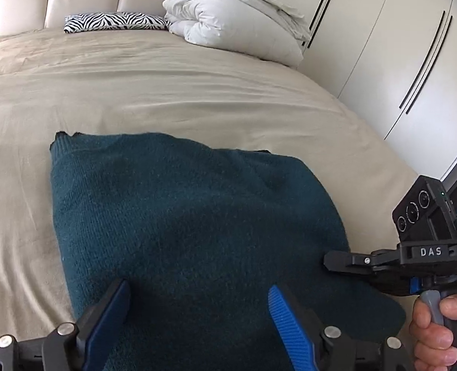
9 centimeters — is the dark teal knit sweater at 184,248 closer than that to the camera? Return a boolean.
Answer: False
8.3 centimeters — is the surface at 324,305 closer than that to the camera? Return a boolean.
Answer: False
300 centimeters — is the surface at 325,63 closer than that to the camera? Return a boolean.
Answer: True
